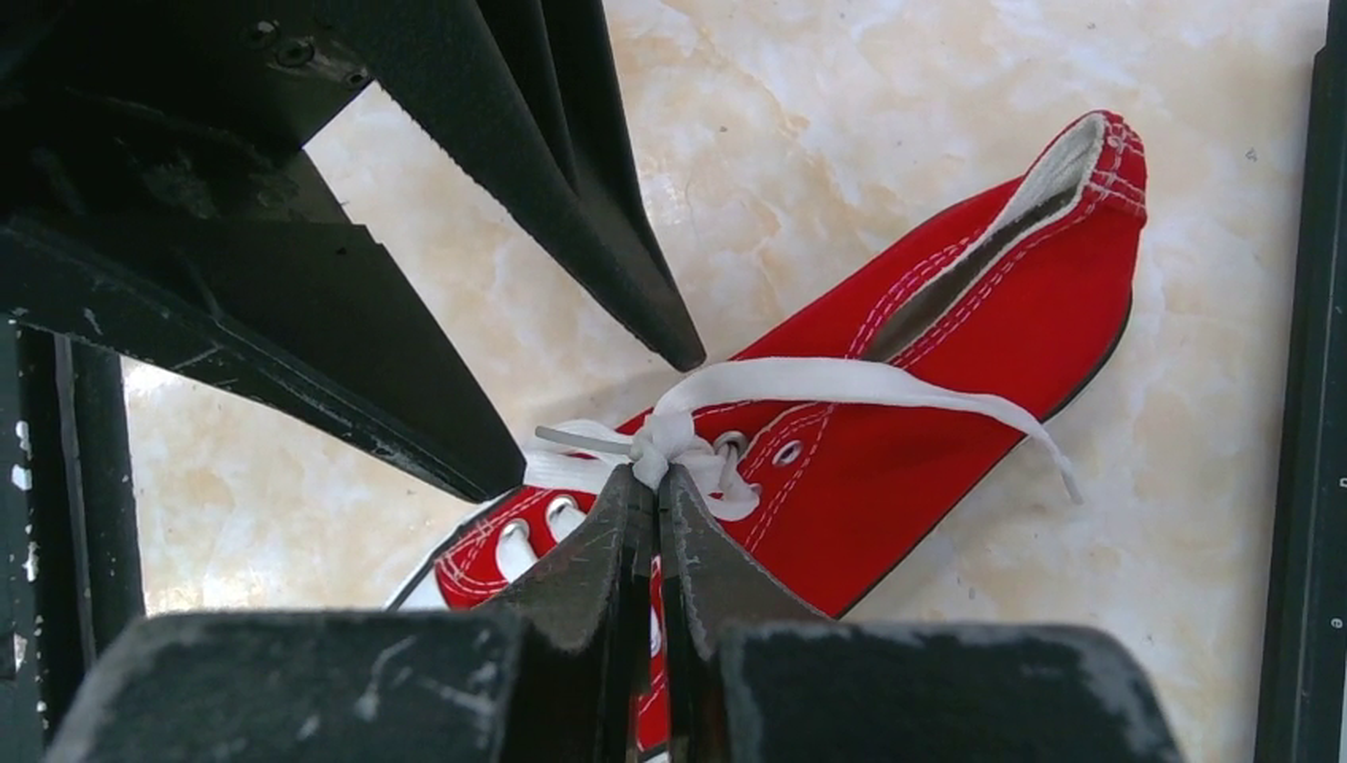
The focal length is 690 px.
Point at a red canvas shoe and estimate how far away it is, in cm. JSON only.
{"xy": [872, 406], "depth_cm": 17.2}
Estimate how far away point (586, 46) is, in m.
0.102
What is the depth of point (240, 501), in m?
0.245
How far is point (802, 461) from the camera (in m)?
0.176
